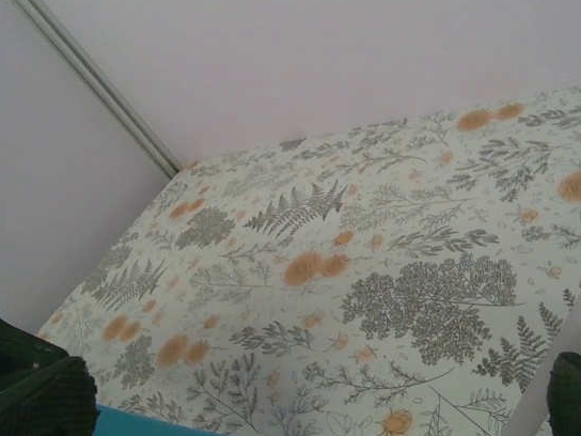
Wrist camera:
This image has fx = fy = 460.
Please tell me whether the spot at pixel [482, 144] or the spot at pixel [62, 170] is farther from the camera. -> the spot at pixel [62, 170]
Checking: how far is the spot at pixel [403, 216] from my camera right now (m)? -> 0.471 m
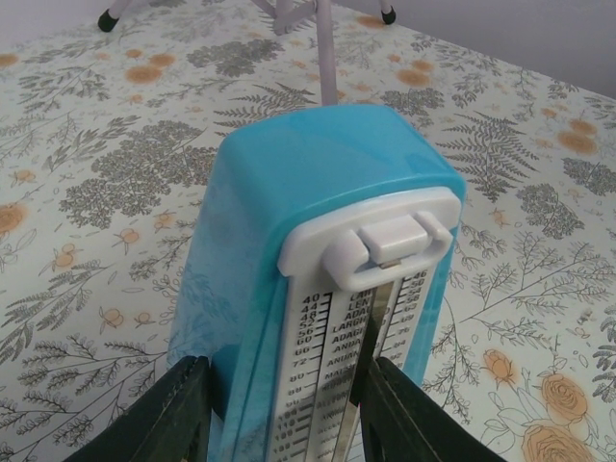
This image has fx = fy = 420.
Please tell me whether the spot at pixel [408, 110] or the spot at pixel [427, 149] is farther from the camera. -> the spot at pixel [408, 110]
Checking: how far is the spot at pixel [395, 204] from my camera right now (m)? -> 0.064 m
